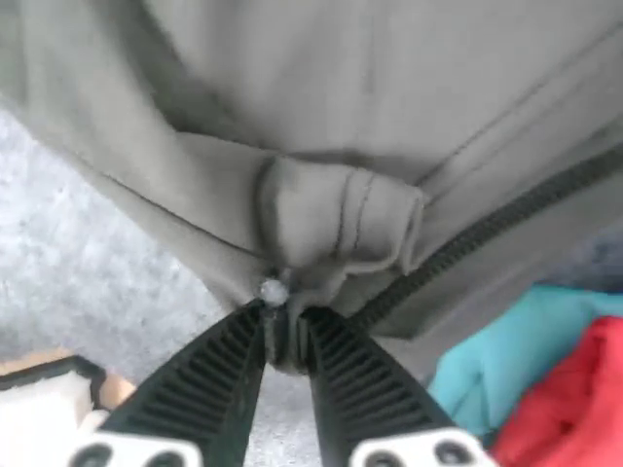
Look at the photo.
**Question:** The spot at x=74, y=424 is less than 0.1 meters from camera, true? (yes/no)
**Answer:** no

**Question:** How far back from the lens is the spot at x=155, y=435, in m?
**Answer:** 0.076 meters

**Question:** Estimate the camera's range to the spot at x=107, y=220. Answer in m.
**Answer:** 0.167 meters

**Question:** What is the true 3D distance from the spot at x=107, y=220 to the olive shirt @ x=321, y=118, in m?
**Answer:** 0.092 meters

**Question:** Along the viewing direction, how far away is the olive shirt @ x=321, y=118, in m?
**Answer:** 0.138 meters

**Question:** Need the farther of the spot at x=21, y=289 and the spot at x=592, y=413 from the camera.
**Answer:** the spot at x=21, y=289

